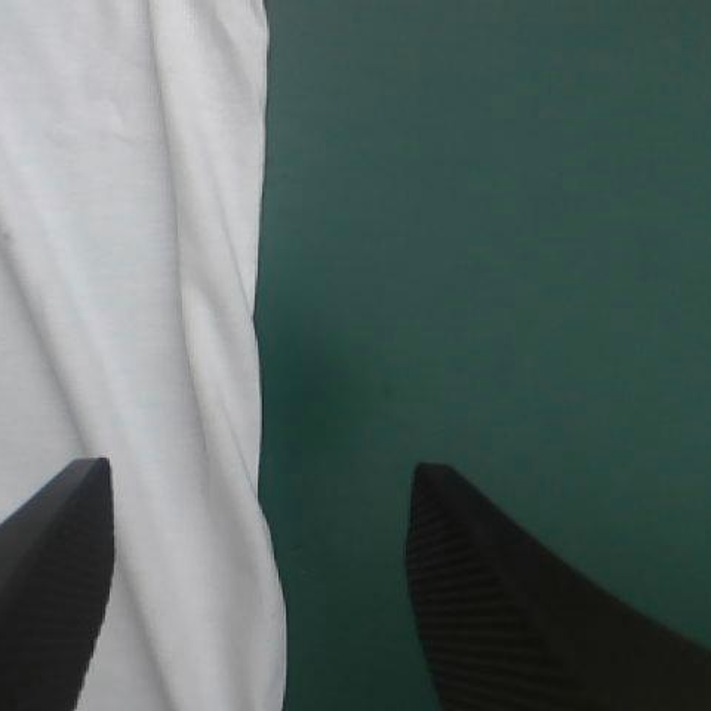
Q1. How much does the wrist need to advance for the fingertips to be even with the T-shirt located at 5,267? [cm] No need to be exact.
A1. 18

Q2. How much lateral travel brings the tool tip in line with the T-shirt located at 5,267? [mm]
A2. 103 left

